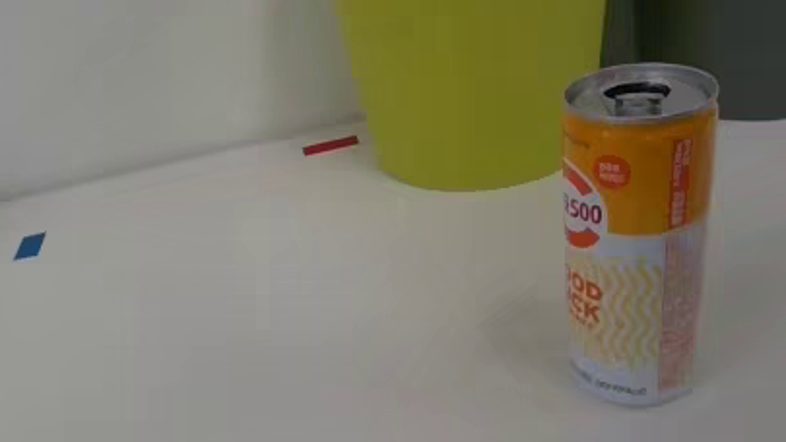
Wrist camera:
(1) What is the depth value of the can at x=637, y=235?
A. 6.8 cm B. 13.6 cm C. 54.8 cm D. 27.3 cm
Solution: D
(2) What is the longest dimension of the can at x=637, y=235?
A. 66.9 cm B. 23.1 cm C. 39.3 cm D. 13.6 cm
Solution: D
